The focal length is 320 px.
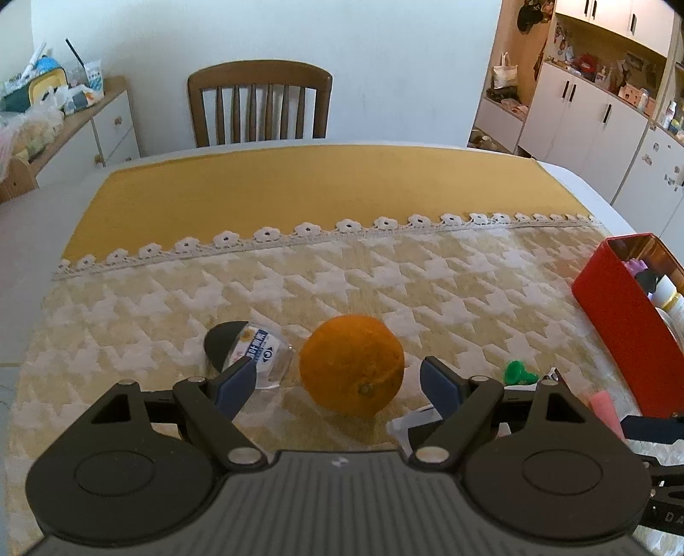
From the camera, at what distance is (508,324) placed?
0.723 ft

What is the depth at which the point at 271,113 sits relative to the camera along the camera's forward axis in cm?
86.8

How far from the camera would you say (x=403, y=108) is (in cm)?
103.1

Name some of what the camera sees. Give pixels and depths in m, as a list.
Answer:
- wooden chair [260,74]: 0.758 m
- orange [351,364]: 0.143 m
- black disc [222,342]: 0.176 m

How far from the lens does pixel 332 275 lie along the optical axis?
0.781 ft

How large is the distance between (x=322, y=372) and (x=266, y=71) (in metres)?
0.91

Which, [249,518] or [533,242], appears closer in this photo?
[249,518]

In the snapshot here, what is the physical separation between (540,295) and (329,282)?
18.6cm

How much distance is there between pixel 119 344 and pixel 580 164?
2.47 meters

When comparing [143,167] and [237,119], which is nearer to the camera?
[143,167]

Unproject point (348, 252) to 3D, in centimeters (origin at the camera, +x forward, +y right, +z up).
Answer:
(25.5, 0.7, 2.6)

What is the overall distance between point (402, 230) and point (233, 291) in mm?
155

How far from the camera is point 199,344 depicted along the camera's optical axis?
189mm

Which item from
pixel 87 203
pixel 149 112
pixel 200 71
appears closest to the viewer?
pixel 87 203

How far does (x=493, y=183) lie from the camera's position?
14.57 inches

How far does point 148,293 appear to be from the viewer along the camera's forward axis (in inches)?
8.28

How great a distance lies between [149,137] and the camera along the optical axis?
2.781 feet

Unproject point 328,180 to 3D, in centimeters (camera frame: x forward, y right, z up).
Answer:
(32.6, -1.2, 11.1)
